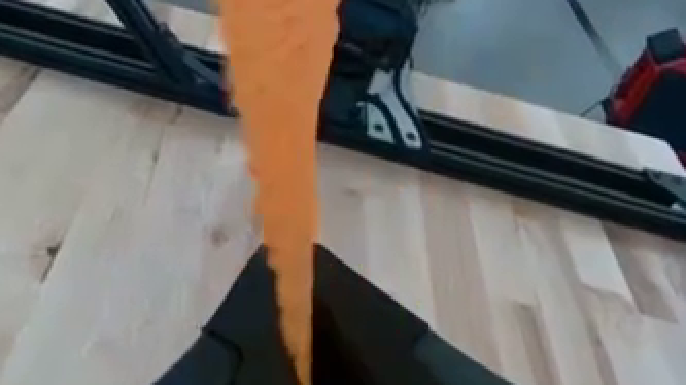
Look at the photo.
Give the depth of the point at (563,31) relative to the camera. I need it in mm. Tell me briefly.
Answer:
3241 millimetres, roughly.
Give the depth of the point at (42,268) relative to the camera. I need it in mm. Tell me briefly.
Answer:
404 millimetres, roughly.
Give the depth of the point at (112,316) relative to the camera. I need it in mm. Tell me briefly.
Answer:
397 millimetres, roughly.
